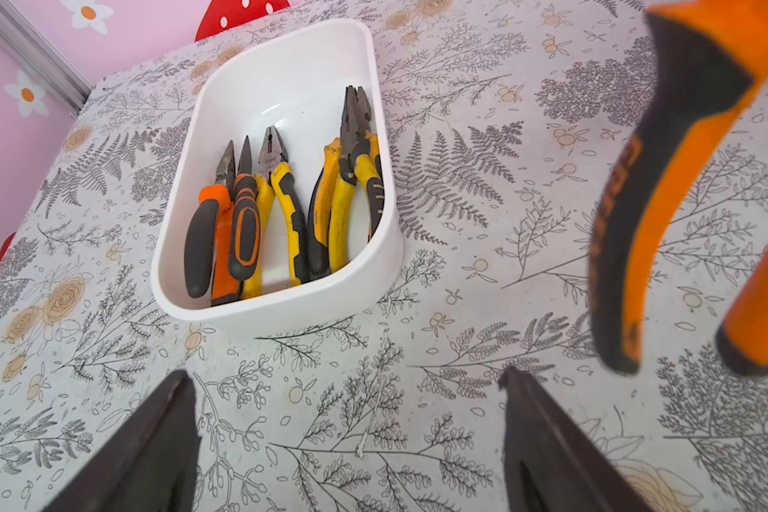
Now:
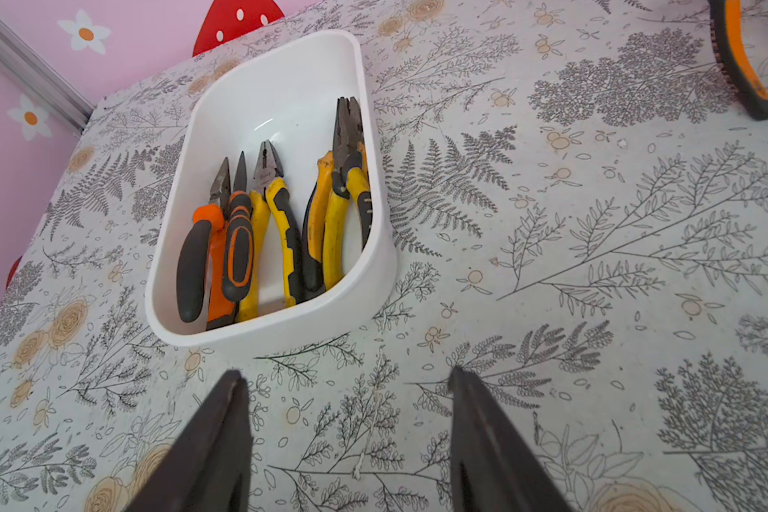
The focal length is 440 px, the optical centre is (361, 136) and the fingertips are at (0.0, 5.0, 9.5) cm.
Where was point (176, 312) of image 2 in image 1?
[183, 288]
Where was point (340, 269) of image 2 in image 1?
[345, 253]
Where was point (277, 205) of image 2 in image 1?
[282, 189]
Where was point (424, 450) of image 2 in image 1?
[427, 430]
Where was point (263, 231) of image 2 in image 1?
[267, 213]
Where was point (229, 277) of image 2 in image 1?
[236, 256]
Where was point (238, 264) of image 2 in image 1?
[245, 244]
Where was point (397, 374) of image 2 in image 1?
[402, 357]
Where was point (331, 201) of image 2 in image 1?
[338, 187]
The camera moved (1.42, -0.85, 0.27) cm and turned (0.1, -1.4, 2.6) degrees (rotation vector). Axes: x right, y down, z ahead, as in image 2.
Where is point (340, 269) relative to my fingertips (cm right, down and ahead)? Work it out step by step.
Match in image 1: (345, 253)
Lens distortion: small
With the camera's turn undone = (345, 253) rotated by (-0.1, 1.4, -2.6) degrees = (361, 254)
Shift in x = 361 - 340 = 21 px
Pixels from centre = 361 - 361 = 0 px
Depth = (focal length * move right - pixels from centre * move ahead) / shift = (440 * 1.42 - 0 * 0.27) / 21 = (624.8 - 0) / 21 = 624.8 / 21 = 29.8 cm
Right of the camera ~ -1.4 cm
Down from the camera ~ 8.5 cm
Offset = (right, down, depth) - fingertips = (-1.4, 8.5, 29.8) - (0.0, 5.0, 9.5) = (-1.4, 3.5, 20.3) cm
Would the fingertips close on that exact spot? no
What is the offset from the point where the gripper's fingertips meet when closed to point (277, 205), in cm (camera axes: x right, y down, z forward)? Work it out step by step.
Match in image 1: (282, 189)
Lens distortion: small
With the camera's turn undone = (282, 189) rotated by (-0.1, 1.4, -2.6) degrees = (296, 193)
Shift in x = 296 - 277 = 19 px
Pixels from centre = 296 - 361 = -65 px
Depth = (focal length * move right - pixels from centre * move ahead) / shift = (440 * 1.42 - (-65) * 0.27) / 19 = (624.8 - (-17.55)) / 19 = 642.35 / 19 = 33.8 cm
Right of the camera ~ -6.4 cm
Down from the camera ~ 5.0 cm
Offset = (right, down, depth) - fingertips = (-6.4, 5.0, 33.8) - (0.0, 5.0, 9.5) = (-6.4, 0.0, 24.3) cm
Would the fingertips close on that exact spot? no
